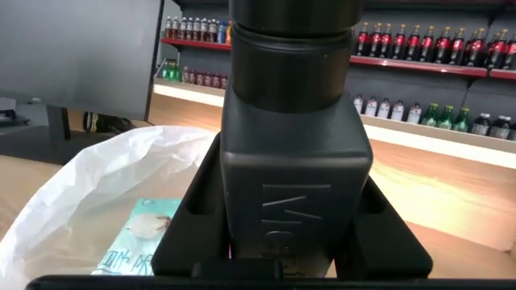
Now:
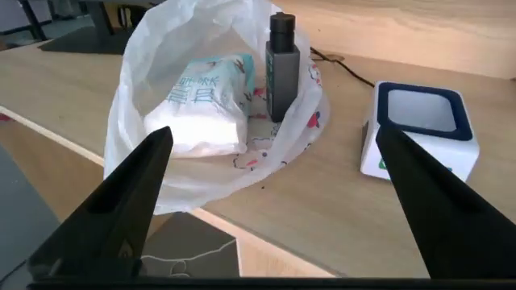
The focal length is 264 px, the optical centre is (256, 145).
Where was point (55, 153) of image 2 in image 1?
out of view
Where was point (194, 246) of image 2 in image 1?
out of view
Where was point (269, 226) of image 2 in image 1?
out of view
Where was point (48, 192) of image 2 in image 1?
out of view
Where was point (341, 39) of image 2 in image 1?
hidden
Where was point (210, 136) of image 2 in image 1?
out of view
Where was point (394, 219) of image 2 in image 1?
out of view
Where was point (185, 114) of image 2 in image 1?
out of view
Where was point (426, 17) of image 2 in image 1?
[406, 172]
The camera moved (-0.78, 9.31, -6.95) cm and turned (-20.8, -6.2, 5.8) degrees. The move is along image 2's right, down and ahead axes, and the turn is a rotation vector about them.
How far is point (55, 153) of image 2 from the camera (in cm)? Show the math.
Same point in image 1: out of view, so can't triangulate
Depth ≈ 80.7 cm
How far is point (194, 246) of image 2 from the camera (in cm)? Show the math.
Same point in image 1: out of view, so can't triangulate
Depth ≈ 118.2 cm
